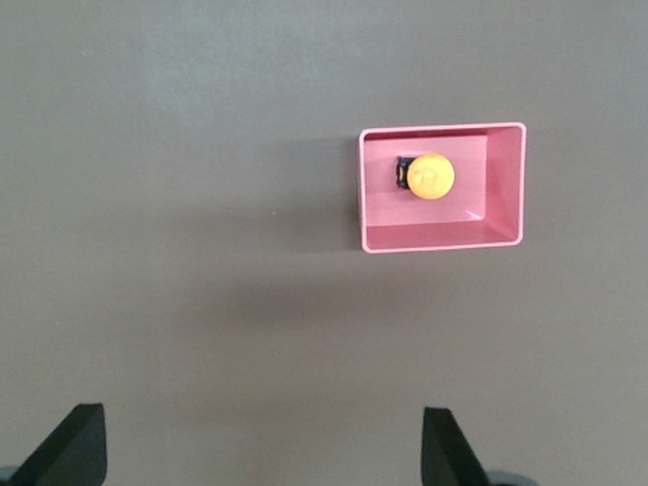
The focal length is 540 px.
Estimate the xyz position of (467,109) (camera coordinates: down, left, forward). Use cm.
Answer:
(-13.0, -13.9, 52.5)

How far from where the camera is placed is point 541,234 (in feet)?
1.83

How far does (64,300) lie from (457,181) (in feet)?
1.35

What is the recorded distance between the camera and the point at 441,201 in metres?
0.54

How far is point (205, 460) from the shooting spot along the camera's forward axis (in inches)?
23.14

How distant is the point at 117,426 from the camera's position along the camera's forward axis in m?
0.57

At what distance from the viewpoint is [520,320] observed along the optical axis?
0.58m

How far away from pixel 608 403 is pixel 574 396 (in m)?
0.04

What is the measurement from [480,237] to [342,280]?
14.2 centimetres

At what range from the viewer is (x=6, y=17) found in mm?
474

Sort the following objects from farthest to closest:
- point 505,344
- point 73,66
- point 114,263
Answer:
point 505,344 > point 114,263 > point 73,66

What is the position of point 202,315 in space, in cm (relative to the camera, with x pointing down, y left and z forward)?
(7.4, 12.4, 55.1)

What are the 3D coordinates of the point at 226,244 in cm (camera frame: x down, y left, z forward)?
(0.1, 9.8, 53.6)

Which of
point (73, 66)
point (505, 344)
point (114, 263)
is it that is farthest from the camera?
point (505, 344)

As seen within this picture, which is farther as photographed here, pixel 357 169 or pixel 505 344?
pixel 505 344

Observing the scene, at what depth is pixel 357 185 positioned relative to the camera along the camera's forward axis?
0.53 m

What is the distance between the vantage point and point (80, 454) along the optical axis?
5.25 inches

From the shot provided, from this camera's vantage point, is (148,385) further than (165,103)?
Yes

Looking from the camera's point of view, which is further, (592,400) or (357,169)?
(592,400)

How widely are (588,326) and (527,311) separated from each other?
7.1 cm

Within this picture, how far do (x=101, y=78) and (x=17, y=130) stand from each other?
0.312ft

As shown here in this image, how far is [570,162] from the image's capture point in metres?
0.54

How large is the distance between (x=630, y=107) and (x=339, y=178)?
0.30 meters
